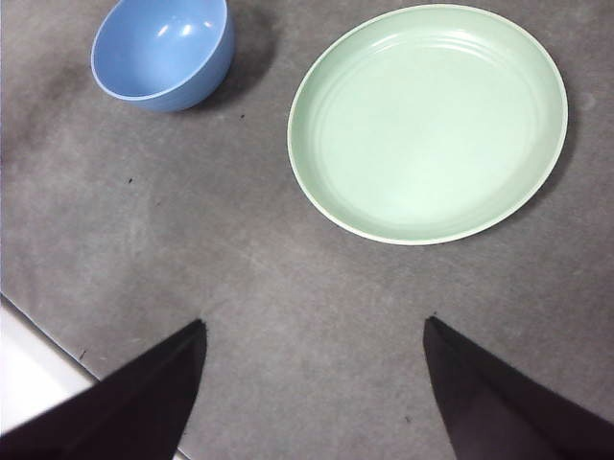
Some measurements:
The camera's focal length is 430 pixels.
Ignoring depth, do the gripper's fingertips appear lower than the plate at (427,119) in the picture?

yes

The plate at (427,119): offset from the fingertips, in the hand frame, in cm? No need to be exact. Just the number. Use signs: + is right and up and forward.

[+9, +3, +25]

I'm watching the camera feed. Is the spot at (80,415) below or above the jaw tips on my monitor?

below

